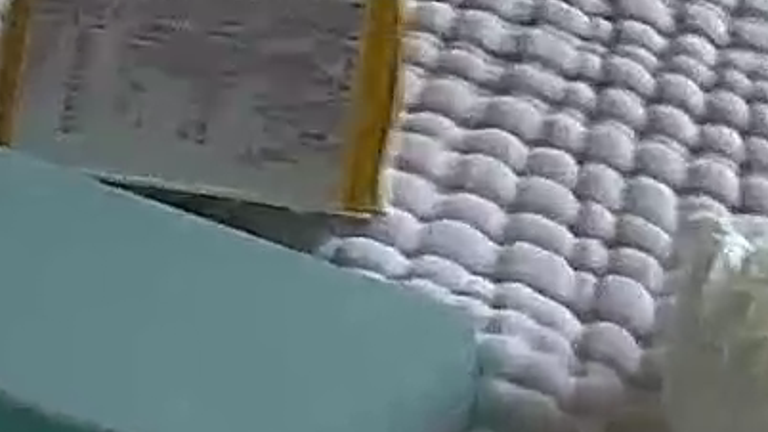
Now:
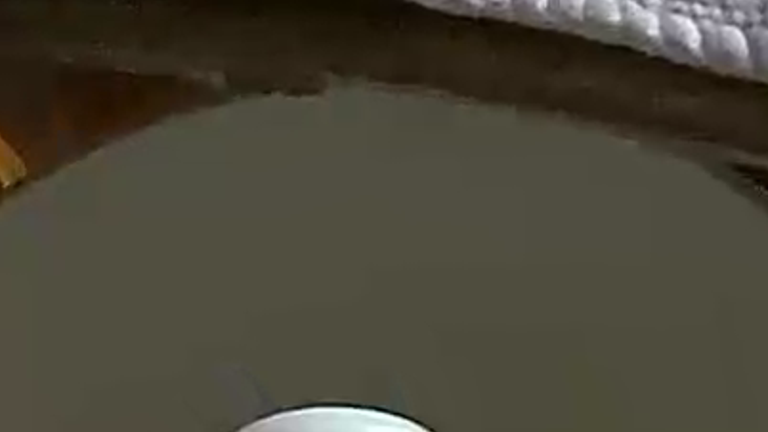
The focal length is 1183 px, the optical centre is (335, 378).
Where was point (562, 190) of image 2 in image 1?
out of view
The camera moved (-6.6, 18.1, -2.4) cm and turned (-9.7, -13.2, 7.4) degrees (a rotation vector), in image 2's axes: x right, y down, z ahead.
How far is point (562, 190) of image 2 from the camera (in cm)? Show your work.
In image 1: out of view, so can't triangulate
Estimated depth ≈ 22.7 cm
